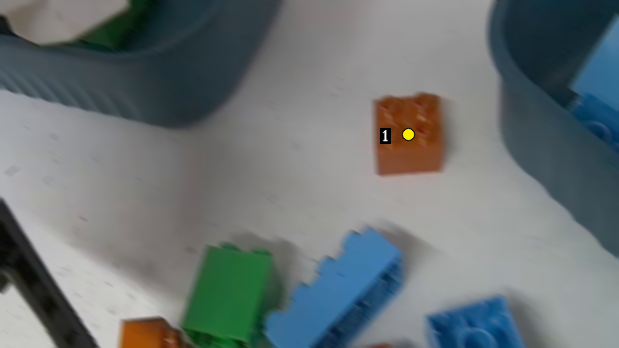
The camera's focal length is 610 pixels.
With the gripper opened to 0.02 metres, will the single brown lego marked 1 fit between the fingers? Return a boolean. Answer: false
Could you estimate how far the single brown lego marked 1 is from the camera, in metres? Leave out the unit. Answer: 0.294
